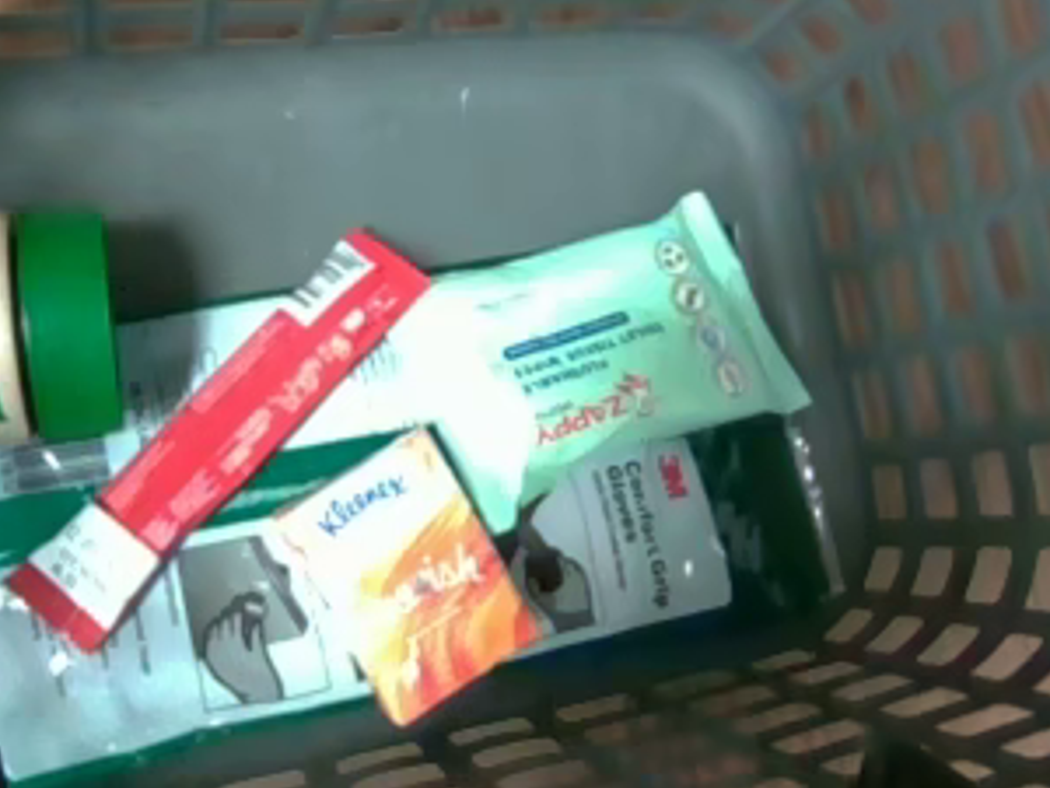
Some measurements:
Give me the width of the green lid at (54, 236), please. around 2.2 centimeters
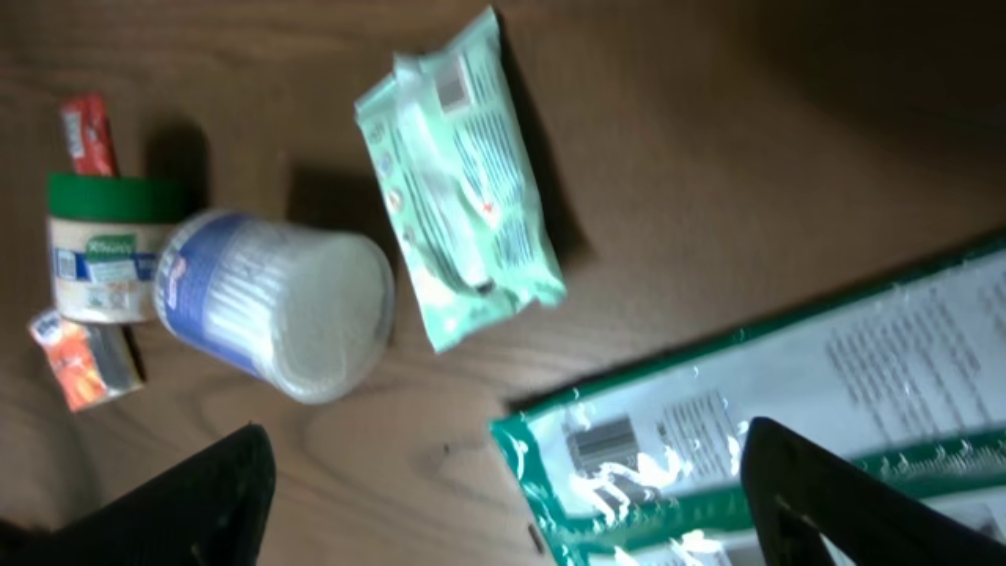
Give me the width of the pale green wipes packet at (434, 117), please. around 6.8 centimeters
